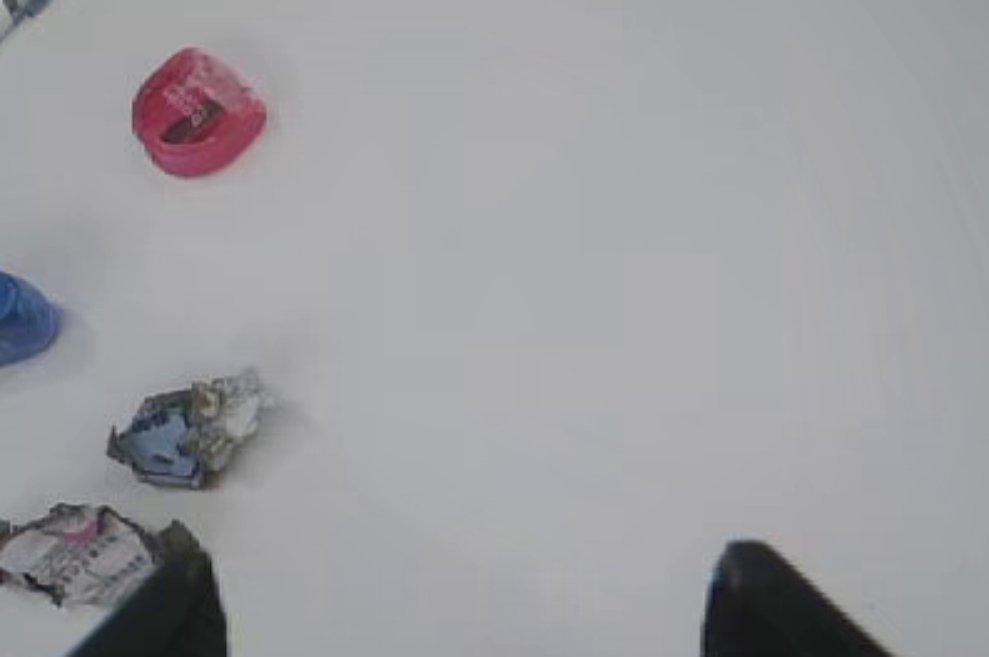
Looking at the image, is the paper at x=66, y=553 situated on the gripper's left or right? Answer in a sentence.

Relative to my fingers, the paper at x=66, y=553 is on my left.

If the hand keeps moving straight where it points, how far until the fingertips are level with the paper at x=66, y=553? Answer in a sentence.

The forward offset of the paper at x=66, y=553 from the gripper's fingertips along the tool axis is 0.201 meters.

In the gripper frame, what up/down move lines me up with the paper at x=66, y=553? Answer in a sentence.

The up/down move of the end effector in its own frame that lines it up with the paper at x=66, y=553 is 0.135 meters down.

